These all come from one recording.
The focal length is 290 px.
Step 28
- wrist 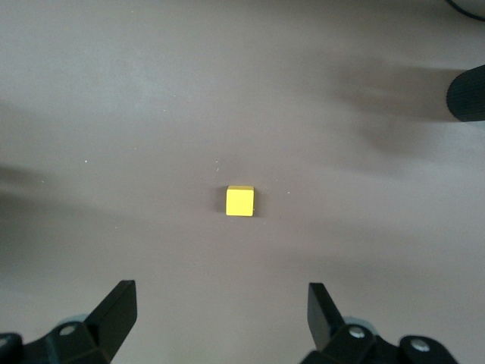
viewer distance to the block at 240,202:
53.8 centimetres
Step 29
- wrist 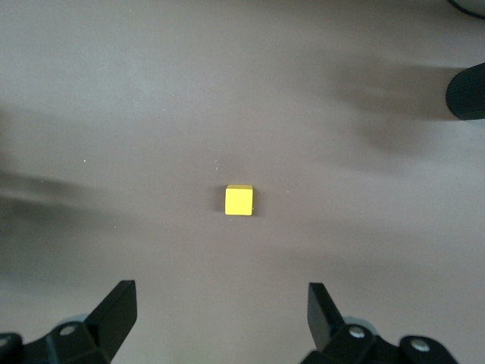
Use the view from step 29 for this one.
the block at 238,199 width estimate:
5.3 centimetres
